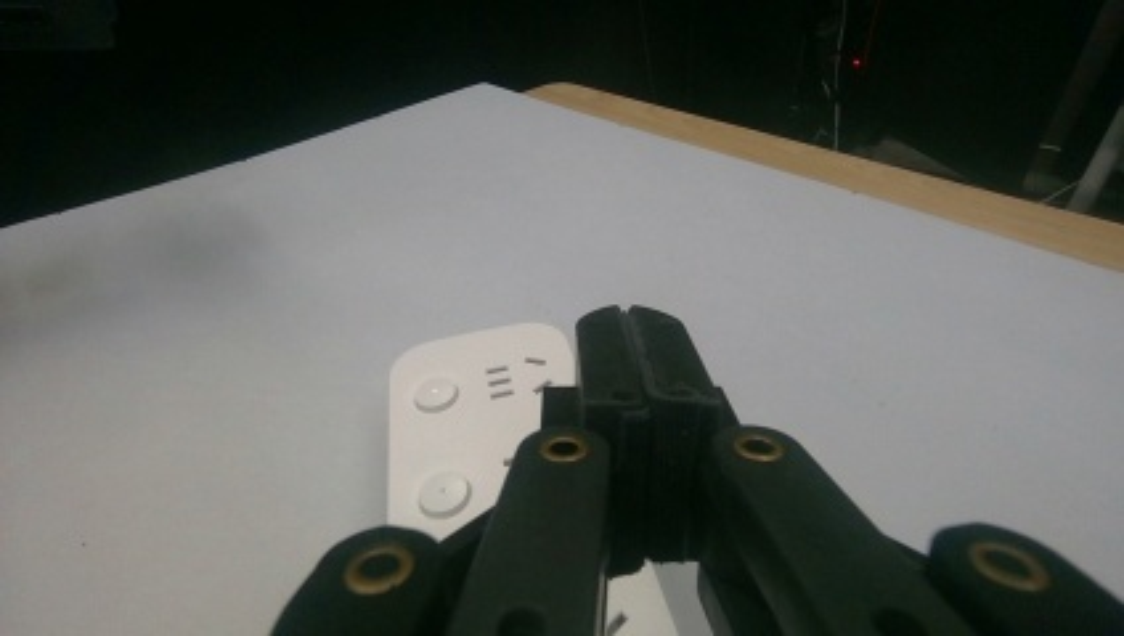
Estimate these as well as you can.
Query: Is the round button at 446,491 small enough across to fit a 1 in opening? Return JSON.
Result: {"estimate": true}
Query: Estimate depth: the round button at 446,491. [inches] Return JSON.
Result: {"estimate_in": 6.6}
